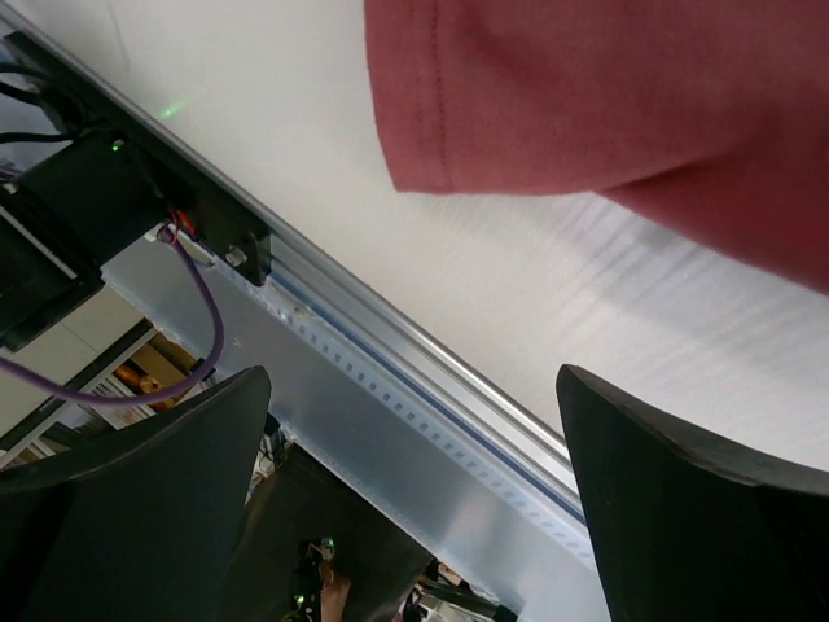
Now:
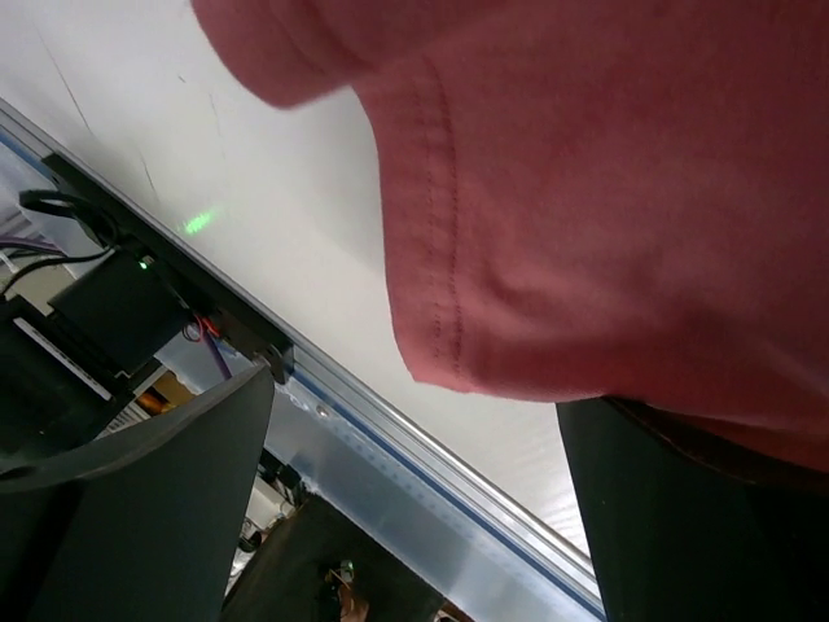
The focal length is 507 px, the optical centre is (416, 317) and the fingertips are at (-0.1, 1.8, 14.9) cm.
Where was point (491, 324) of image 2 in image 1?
[474, 93]
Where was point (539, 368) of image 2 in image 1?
[526, 142]
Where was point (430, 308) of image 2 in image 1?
[412, 85]
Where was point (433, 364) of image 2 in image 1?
[415, 161]
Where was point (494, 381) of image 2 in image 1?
[479, 172]
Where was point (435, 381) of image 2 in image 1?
[418, 186]
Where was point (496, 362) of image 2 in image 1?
[480, 144]
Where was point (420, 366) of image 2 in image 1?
[402, 166]
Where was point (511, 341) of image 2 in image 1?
[494, 112]
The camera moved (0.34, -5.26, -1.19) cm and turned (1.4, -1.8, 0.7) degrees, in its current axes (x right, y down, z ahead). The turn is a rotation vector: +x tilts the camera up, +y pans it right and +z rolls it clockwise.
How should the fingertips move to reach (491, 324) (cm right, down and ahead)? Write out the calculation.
Match in image 1: (474, 93)
Lens distortion: small
Without the rotation = (474, 93) rotated by (-1.4, 1.8, -0.7) degrees = (487, 106)
Shift in y = 106 - 324 = -218 px
Pixels from centre = 106 - 317 = -211 px
Depth = (focal length * move down - pixels from centre * move ahead) / shift = (507 * (-5.26) - (-211) * (-1.19)) / (-218) = (-2666.82 - 251.09) / (-218) = -2917.91 / (-218) = 13.4 cm
Right of the camera = (x - centre x) * depth / focal length = (491 - 416) * 13.4 / 507 = 2.0 cm
Down from the camera = (y - centre y) * depth / focal length = (324 - 317) * 13.4 / 507 = 0.2 cm
From the fingertips = (right, down, depth) - fingertips = (2.0, 0.2, 13.4) - (-0.1, 1.8, 14.9) = (2.1, -1.6, -1.5) cm
Between the fingers? no
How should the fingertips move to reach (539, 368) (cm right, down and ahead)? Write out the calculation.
Match in image 1: (526, 142)
Lens distortion: small
Without the rotation = (526, 142) rotated by (-1.4, 1.8, -0.7) degrees = (540, 153)
Shift in y = 153 - 368 = -215 px
Pixels from centre = 153 - 317 = -164 px
Depth = (focal length * move down - pixels from centre * move ahead) / shift = (507 * (-5.26) - (-164) * (-1.19)) / (-215) = (-2666.82 - 195.16) / (-215) = -2861.98 / (-215) = 13.3 cm
Right of the camera = (x - centre x) * depth / focal length = (539 - 416) * 13.3 / 507 = 3.2 cm
Down from the camera = (y - centre y) * depth / focal length = (368 - 317) * 13.3 / 507 = 1.3 cm
From the fingertips = (right, down, depth) - fingertips = (3.2, 1.3, 13.3) - (-0.1, 1.8, 14.9) = (3.3, -0.5, -1.6) cm
Between the fingers? maybe
